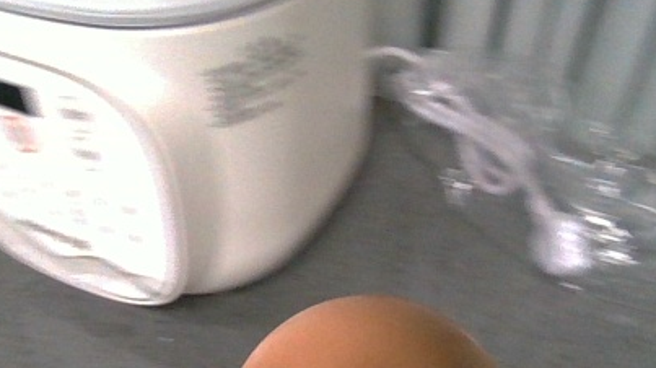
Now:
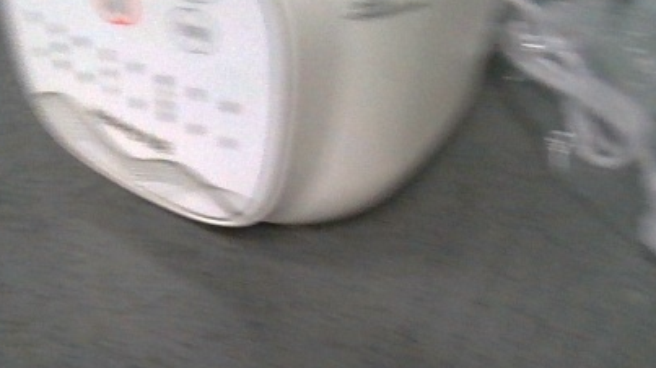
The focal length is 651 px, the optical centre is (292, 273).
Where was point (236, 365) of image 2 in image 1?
out of view
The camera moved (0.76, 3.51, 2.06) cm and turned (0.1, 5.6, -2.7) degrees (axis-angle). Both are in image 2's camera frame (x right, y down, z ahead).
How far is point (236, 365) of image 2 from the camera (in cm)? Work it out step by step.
Same point in image 1: out of view, so can't triangulate
Depth by eye ≈ 27.4 cm
